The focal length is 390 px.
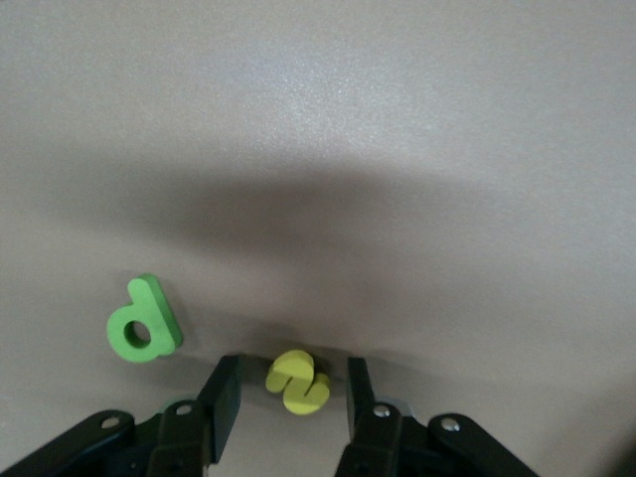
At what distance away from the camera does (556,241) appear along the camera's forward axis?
0.146 m

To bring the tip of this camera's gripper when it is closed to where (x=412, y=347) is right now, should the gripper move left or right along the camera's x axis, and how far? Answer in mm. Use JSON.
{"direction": "right", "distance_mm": 48}

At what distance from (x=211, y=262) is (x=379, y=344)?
74mm

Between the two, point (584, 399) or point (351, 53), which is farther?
point (584, 399)

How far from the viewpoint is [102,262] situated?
0.487 feet

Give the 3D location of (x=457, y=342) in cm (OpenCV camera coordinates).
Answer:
(5.5, 4.1, 15.4)

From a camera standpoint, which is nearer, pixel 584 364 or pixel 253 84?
pixel 253 84

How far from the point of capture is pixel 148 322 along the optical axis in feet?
0.479

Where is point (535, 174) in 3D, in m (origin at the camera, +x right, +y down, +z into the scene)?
(0.079, -0.024, 0.141)

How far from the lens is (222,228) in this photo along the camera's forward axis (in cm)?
14.6

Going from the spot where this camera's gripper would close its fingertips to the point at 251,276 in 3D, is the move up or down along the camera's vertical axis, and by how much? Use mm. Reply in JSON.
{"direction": "up", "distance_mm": 46}

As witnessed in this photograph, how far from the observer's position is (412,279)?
0.149 m

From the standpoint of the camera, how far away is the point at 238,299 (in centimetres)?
15.1

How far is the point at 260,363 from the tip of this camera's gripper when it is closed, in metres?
0.018

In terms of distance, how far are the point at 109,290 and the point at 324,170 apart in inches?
3.80

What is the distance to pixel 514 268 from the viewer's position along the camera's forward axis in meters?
0.148

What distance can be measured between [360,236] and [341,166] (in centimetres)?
2.7

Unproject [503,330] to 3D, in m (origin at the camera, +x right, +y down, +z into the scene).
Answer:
(0.073, 0.036, 0.153)

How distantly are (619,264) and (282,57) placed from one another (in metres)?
0.149

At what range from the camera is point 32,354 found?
157 mm

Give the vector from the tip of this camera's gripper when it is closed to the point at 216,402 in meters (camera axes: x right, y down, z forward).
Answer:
(-0.023, -0.007, -0.041)

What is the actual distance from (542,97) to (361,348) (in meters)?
0.115

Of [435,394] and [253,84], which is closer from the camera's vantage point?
[253,84]

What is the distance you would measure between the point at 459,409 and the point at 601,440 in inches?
2.48

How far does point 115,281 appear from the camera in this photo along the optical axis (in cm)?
15.0
